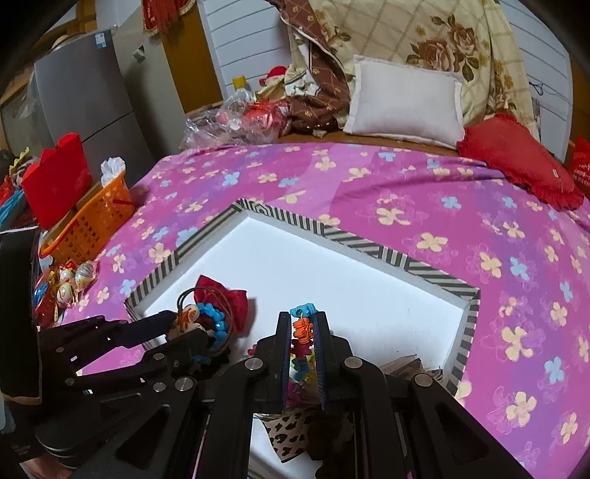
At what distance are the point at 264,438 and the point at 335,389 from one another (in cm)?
13.2

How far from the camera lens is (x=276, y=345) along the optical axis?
8.8cm

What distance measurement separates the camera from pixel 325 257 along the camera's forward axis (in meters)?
0.261

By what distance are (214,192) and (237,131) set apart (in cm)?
45.8

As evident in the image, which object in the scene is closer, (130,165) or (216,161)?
(216,161)

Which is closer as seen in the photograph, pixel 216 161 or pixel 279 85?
pixel 216 161

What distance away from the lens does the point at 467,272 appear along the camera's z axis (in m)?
0.211

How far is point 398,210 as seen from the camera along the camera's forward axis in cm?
30.1

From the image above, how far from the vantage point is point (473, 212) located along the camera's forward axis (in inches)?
10.79

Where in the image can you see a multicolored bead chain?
(299, 332)

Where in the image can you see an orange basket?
(88,221)

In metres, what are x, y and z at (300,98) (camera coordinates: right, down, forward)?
(0.014, -0.576, 0.654)

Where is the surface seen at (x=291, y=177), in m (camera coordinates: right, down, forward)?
(-0.011, -0.164, 0.419)

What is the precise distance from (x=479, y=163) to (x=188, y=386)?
601mm

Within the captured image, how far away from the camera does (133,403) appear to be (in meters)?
0.067

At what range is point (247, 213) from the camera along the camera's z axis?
33.7 cm

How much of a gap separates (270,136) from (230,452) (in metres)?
0.774

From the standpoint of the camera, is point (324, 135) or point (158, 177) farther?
point (324, 135)

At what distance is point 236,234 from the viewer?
321mm
